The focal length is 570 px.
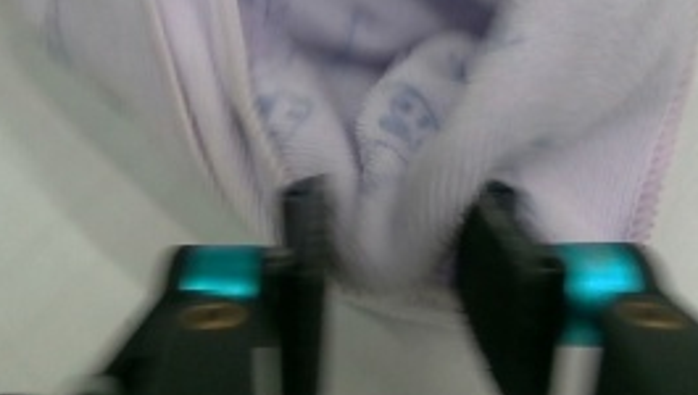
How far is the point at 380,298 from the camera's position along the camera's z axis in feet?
0.429

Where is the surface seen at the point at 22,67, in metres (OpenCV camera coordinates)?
(-0.116, -0.046, 0.200)

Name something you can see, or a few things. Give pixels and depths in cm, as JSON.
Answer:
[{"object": "garment", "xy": [409, 46], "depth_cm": 16.2}]

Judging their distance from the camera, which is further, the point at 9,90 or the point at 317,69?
the point at 9,90

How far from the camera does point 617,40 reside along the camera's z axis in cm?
11.4

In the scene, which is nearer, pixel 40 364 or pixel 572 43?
pixel 572 43

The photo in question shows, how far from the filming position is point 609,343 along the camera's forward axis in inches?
2.59

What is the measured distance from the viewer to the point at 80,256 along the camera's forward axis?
6.21 inches

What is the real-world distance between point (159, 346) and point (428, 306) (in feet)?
0.254

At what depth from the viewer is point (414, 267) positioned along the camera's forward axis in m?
0.111

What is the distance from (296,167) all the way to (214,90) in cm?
3.4

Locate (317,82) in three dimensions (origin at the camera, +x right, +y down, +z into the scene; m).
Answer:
(-0.009, -0.032, 0.161)

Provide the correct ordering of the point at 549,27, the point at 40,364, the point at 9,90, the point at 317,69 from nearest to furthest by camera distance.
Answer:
the point at 549,27 < the point at 40,364 < the point at 317,69 < the point at 9,90

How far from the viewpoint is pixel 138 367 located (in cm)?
6.2

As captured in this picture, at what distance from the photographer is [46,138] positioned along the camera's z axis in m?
0.182

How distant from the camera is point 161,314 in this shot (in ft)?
0.227

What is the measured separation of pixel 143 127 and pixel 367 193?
0.308ft
